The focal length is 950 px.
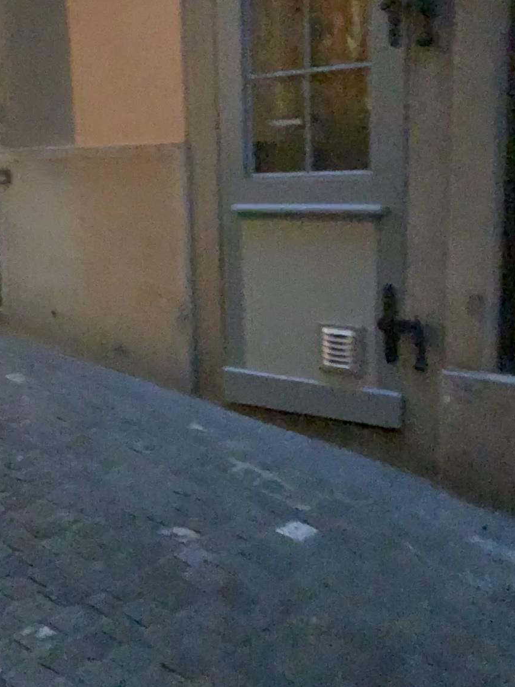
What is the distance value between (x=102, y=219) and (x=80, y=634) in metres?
2.40

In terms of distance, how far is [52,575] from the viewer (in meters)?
2.74

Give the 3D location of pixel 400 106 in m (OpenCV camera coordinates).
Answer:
(0.51, -0.85, 3.42)

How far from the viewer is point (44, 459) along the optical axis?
352 centimetres

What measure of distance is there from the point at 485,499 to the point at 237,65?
6.42ft

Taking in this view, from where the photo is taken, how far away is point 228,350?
411cm

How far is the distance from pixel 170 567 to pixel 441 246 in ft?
4.85

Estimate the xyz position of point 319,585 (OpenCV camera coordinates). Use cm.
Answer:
(18, 70, 278)

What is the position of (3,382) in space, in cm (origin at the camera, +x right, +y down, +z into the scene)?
(-114, 17, 427)

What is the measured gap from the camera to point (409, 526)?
3.21 metres

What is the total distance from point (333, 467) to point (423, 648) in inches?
46.4

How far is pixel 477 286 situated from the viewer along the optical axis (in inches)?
132

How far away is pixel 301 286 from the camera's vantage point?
381cm

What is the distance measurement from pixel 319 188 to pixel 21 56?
6.24 ft

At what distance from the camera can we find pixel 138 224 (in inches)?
169

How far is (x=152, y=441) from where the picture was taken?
3.76 meters

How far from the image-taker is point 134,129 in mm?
4264
